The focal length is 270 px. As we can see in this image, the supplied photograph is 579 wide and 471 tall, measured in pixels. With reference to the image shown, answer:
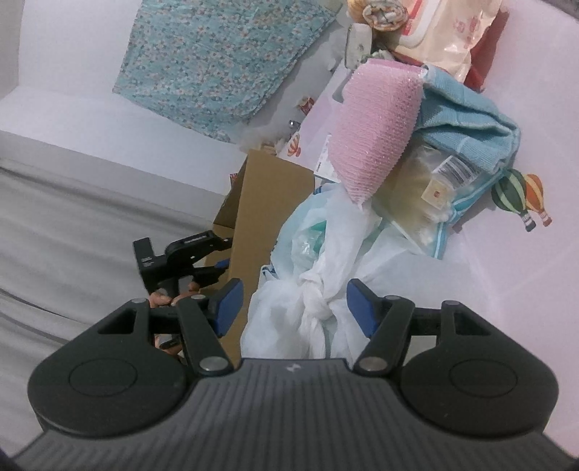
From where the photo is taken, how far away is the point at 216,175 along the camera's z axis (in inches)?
71.79

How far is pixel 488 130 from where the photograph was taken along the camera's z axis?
5.74 inches

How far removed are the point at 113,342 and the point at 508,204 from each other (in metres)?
0.22

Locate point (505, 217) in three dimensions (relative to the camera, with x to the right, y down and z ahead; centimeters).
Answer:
(14.5, -1.2, 14.4)

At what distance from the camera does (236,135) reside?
1655 millimetres

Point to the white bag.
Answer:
(318, 282)

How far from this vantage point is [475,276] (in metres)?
0.16

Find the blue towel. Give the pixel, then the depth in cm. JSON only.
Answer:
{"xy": [466, 123], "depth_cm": 15.0}

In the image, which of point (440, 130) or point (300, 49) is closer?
point (440, 130)

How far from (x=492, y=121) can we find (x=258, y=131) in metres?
1.66

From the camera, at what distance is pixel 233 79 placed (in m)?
1.42

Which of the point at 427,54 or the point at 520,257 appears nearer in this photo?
the point at 520,257

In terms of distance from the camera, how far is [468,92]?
145 mm

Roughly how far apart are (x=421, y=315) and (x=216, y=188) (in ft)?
6.25

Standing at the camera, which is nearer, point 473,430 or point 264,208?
point 473,430

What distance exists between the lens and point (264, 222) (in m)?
0.40

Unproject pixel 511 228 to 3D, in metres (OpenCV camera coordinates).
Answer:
(0.145, -0.005, 0.137)

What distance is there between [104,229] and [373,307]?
1.98m

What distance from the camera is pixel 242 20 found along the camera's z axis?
117.6cm
